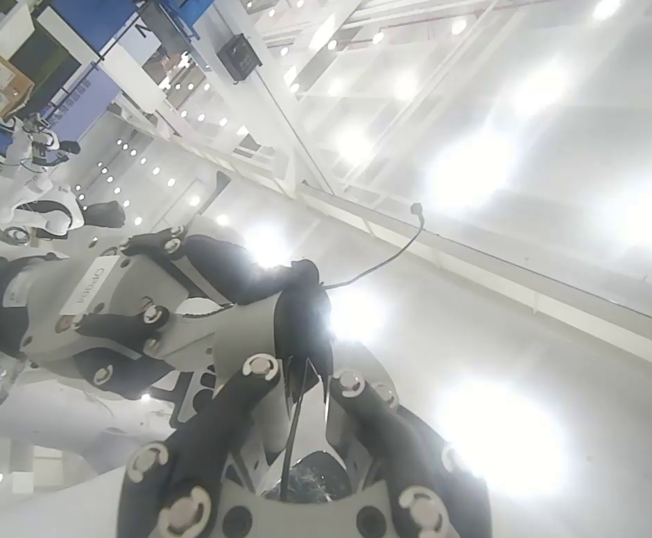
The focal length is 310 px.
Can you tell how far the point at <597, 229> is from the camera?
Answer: 327.5 centimetres.
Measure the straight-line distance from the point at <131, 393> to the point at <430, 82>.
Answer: 597.1 centimetres.
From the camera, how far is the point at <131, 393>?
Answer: 12.8 centimetres.
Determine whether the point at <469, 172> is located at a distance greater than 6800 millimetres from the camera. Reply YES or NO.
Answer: NO.
